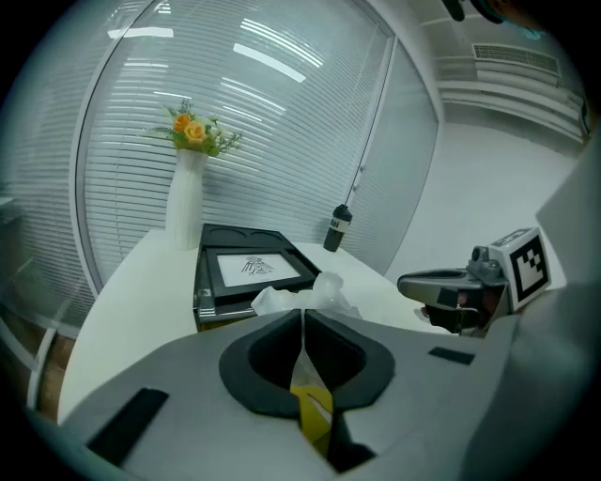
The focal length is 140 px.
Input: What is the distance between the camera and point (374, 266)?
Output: 45.6 inches
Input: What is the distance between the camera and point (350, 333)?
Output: 2.5 inches
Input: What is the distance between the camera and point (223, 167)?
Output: 14.6 inches
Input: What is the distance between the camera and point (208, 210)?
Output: 15.7 inches
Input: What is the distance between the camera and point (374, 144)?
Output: 24.0 inches
